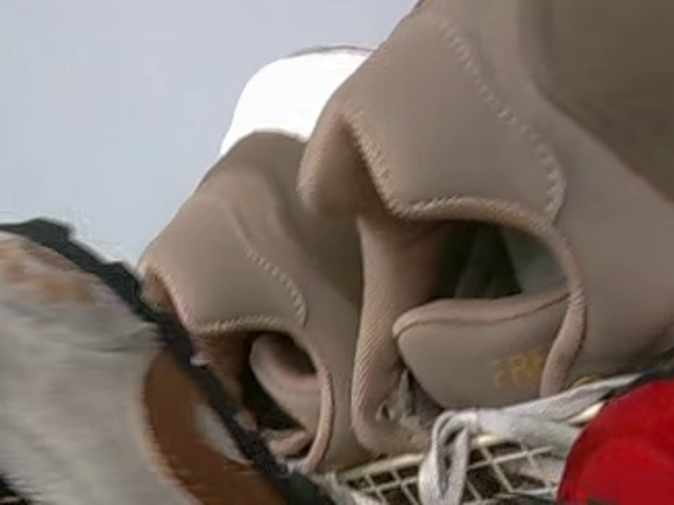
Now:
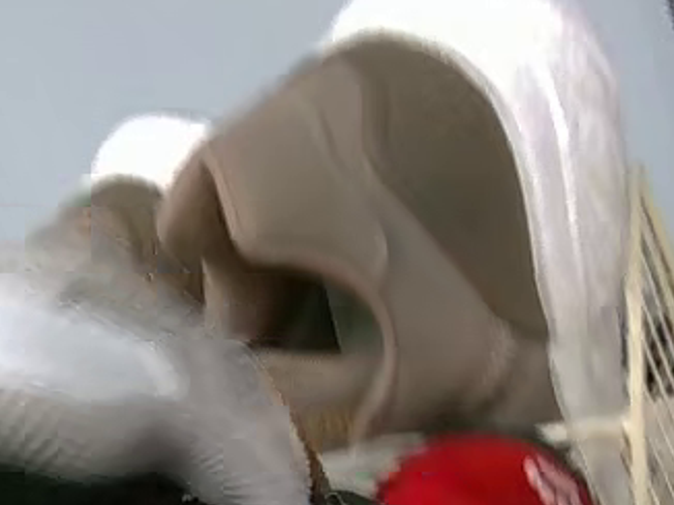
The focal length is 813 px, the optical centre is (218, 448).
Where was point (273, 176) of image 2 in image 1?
[421, 115]
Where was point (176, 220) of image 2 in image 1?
[317, 174]
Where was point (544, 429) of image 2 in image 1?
out of view
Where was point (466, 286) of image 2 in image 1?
[663, 204]
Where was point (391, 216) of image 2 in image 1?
[564, 137]
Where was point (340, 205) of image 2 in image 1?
[501, 135]
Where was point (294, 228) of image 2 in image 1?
[450, 170]
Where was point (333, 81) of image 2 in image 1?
out of view
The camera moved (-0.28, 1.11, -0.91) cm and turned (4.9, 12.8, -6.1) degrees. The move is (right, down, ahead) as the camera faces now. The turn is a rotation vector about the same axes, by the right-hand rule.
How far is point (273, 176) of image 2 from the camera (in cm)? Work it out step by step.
Same point in image 1: (421, 115)
Lens distortion: small
With the camera's turn undone = (421, 115) rotated by (-4.9, -12.8, 6.1) degrees = (261, 216)
Shift in y = 216 - 176 = 40 px
Pixels from centre = 216 - 448 = -232 px
Depth = (focal length · move down - pixels from centre · move ahead) / shift = (813 · 1.11 - (-232) · (-0.91)) / 40 = (902.43 - 211.12) / 40 = 691.31 / 40 = 17.3 cm
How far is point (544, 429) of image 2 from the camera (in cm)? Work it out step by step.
Same point in image 1: out of view, so can't triangulate
Depth ≈ 19.0 cm
